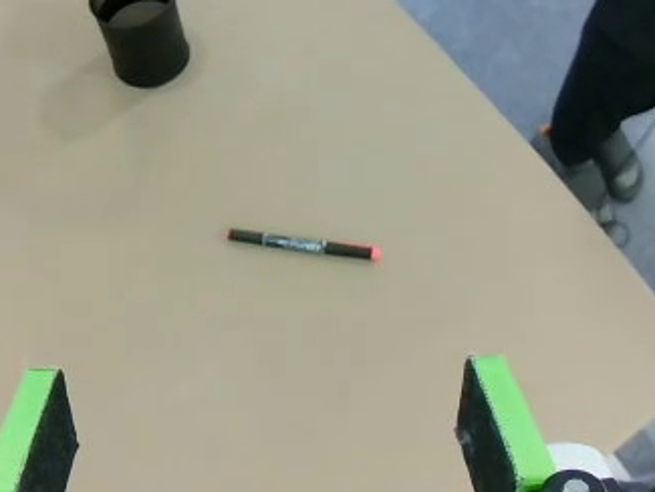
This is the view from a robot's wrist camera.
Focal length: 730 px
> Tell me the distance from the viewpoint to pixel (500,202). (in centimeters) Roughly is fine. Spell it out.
Sixty-six centimetres.
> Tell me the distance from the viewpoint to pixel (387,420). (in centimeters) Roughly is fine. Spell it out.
Fifty-eight centimetres.
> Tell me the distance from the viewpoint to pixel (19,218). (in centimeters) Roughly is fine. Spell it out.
Sixty-five centimetres.
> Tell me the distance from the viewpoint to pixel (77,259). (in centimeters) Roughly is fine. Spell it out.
Sixty-three centimetres.
